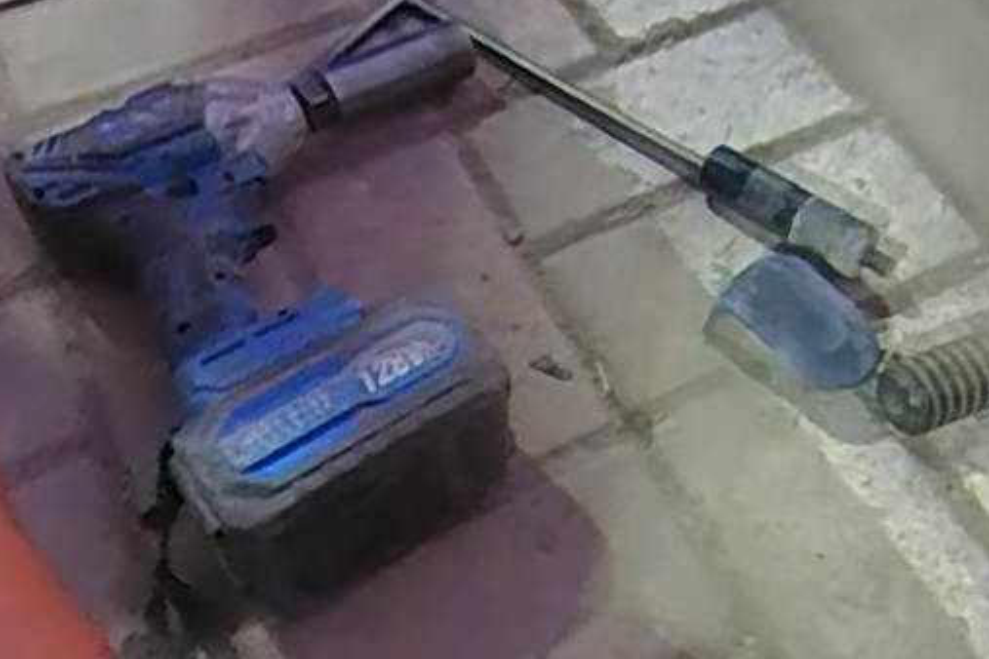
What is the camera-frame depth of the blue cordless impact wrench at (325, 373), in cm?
48.3
